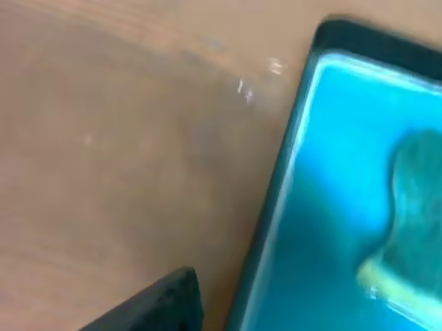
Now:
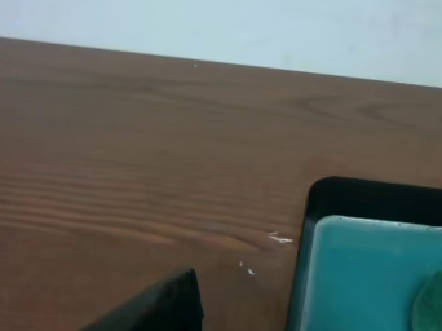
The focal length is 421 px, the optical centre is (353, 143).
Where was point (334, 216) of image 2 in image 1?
[337, 54]
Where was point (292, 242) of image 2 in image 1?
[293, 74]
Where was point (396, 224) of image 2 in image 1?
[396, 77]
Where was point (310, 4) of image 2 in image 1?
out of view
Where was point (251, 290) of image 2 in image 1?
[248, 112]
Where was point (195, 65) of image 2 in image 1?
out of view
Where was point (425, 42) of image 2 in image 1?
out of view
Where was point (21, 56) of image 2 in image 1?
out of view
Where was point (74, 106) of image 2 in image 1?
out of view
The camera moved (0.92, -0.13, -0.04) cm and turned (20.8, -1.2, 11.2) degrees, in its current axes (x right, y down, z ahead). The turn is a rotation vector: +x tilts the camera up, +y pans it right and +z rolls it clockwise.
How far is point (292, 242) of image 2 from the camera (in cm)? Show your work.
In image 1: (293, 74)
Lens distortion: small
Without the rotation = (293, 74) rotated by (-20.8, 1.2, -11.2) degrees = (304, 240)
Disparity in x = 304 − 292 = 12 px
Pixels from centre = 304 − 353 = -49 px
Depth = (focal length × move right − pixels from centre × move ahead) ÷ disparity = (421 × 0.92 − (-49) × (-0.04)) ÷ 12 = (387.32 − 1.96) ÷ 12 = 385.36 ÷ 12 = 32.1 cm
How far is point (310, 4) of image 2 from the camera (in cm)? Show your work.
In image 1: out of view, so can't triangulate
Depth by eye ≈ 55.9 cm
